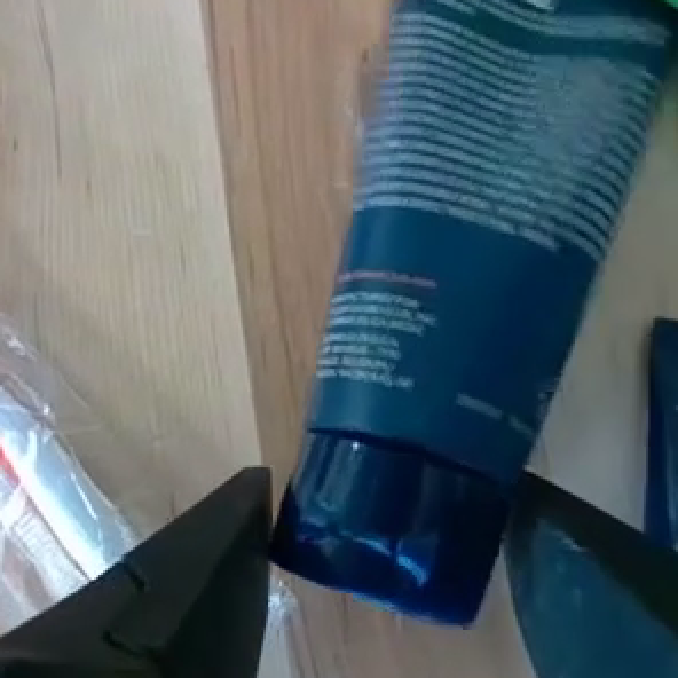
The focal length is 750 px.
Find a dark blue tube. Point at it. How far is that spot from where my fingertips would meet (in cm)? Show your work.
Where the fingertips would meet: pixel (389, 520), depth ≈ 11.0 cm
Dark blue tube: pixel (532, 51), depth ≈ 9.6 cm
Forward = object depth − fingertip depth = 9.6 − 11.0 = -1.4 cm
Right of the fingertips ≈ 1.7 cm
Down from the fingertips ≈ -6.3 cm
Straight-line distance = √(forward² + right² + down²) = √((-1.4)² + 1.7² + (-6.3)²) = 6.7 cm
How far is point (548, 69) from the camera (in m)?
0.096
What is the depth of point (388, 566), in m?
0.088
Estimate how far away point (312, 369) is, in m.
0.115
